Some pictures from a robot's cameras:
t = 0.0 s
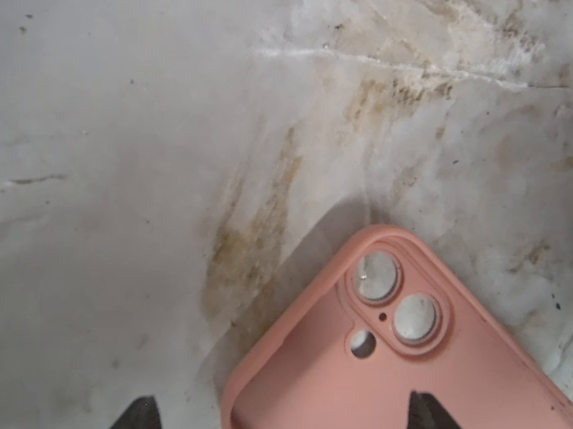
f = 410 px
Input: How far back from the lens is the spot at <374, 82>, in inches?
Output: About 4.9 inches
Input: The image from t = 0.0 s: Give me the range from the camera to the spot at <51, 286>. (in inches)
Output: About 4.5 inches
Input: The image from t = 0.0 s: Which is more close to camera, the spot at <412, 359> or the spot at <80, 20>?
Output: The spot at <80, 20>
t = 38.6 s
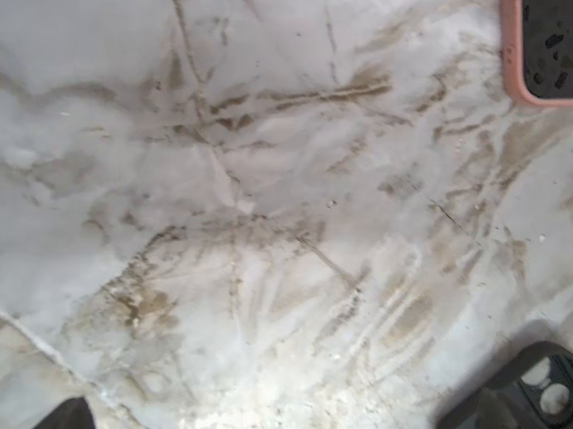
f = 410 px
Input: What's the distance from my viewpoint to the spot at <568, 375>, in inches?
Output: About 7.9 inches
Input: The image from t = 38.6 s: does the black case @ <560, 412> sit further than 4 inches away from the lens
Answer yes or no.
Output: Yes
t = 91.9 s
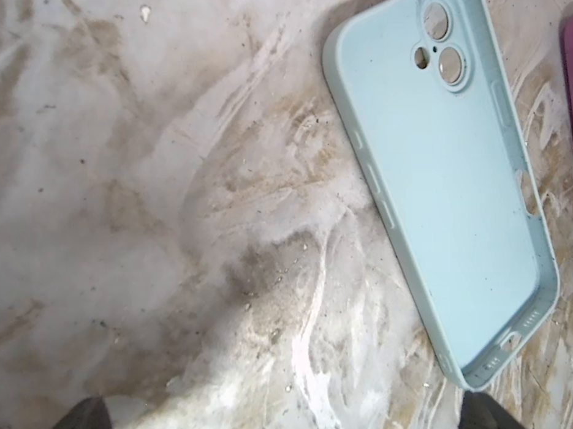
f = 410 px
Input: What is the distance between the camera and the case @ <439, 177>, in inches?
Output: About 6.6 inches
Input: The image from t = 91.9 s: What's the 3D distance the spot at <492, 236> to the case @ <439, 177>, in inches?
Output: About 1.7 inches
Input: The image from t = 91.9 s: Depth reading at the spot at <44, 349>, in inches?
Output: About 4.3 inches
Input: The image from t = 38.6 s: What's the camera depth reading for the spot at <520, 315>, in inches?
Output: About 7.8 inches
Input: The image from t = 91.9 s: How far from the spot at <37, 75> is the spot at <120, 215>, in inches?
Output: About 1.6 inches
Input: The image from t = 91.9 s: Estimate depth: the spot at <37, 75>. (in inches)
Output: About 4.1 inches
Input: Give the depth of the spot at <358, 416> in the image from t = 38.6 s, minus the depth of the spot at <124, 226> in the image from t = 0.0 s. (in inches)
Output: 2.9 inches
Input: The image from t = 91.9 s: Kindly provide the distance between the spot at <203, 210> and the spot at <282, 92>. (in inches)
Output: About 1.7 inches
